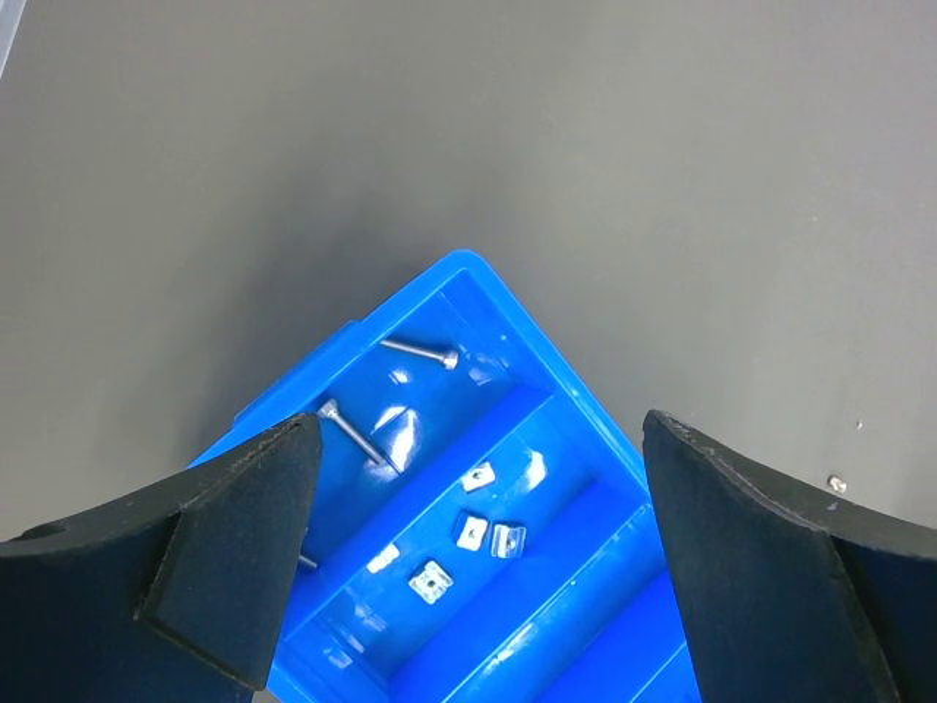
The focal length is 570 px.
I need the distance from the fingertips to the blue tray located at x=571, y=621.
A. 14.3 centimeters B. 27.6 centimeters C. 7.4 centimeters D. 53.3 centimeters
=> B.
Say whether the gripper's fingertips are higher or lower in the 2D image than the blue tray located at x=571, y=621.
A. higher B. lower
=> A.
